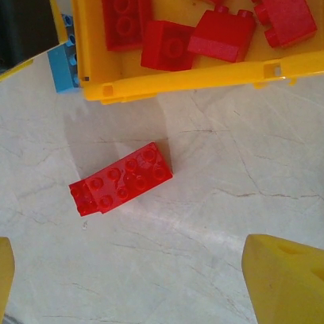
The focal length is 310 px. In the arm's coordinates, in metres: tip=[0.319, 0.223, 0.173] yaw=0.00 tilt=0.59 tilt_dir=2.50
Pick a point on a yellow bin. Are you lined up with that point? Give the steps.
Yellow bin: at (189, 82)
Where the gripper would land: (227, 158)
Gap right in the image ≈ -0.005 m
Gap up in the image ≈ 0.054 m
Image right, in the arm's axes = (cos(yaw), sin(yaw)) = (cos(0.00), sin(0.00)) = (1.000, 0.000)
Image up, in the arm's axes = (-sin(yaw), cos(yaw)) = (0.000, 1.000)
Move = gap right · image right + gap up · image up = -0.005 · (1.000, 0.000) + 0.054 · (0.000, 1.000) = (-0.005, 0.054) m
Goal = tip + move = (0.319, 0.223) + (-0.005, 0.054) = (0.314, 0.277) m
Distance to move = √((-0.005)² + 0.054²) = 0.054 m
Lined up (within 0.02 m)? 0.054 ≥ 0.02, so no
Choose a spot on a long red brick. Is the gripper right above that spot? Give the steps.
Long red brick: at (122, 178)
Where the gripper would land: (227, 158)
Gap right in the image ≈ -0.073 m
Gap up in the image ≈ -0.016 m
Image right, in the arm's axes = (cos(yaw), sin(yaw)) = (cos(0.00), sin(0.00)) = (1.000, 0.000)
Image up, in the arm's axes = (-sin(yaw), cos(yaw)) = (0.000, 1.000)
Move = gap right · image right + gap up · image up = -0.073 · (1.000, 0.000) + (-0.016) · (0.000, 1.000) = (-0.073, -0.016) m
Goal = tip + move = (0.319, 0.223) + (-0.073, -0.016) = (0.246, 0.207) m
Distance to move = √((-0.073)² + (-0.016)²) = 0.075 m
Lined up (within 0.02 m)? 0.075 ≥ 0.02, so no
